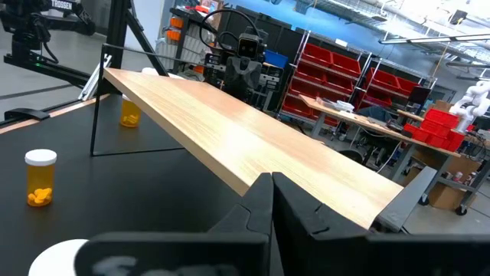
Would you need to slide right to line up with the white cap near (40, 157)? No
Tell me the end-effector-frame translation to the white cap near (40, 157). Left by 23.3 cm, down by 5.6 cm, forward by 14.6 cm
